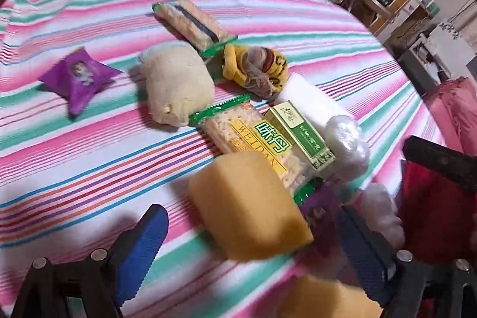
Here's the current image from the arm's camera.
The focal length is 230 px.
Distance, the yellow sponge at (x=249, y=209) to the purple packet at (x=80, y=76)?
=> 15.8 centimetres
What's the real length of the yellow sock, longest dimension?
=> 7.4 centimetres
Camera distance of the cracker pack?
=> 18.3 centimetres
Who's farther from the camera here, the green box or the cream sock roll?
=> The green box
